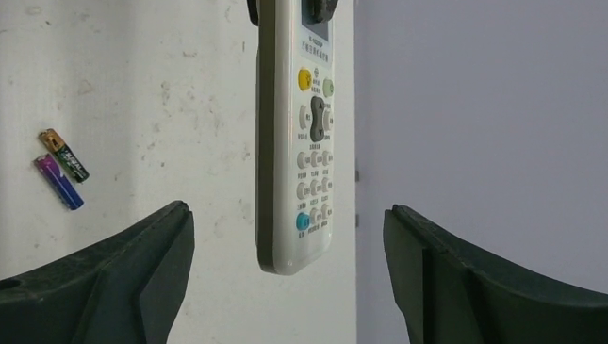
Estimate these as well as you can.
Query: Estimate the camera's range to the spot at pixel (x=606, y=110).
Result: 63.0 cm
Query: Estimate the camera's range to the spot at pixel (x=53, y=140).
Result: 27.2 cm
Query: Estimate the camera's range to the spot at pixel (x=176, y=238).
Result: 12.5 cm
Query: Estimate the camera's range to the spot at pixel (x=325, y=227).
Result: 17.5 cm
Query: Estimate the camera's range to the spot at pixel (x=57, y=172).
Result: 27.3 cm
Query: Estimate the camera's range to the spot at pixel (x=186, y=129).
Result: 39.1 cm
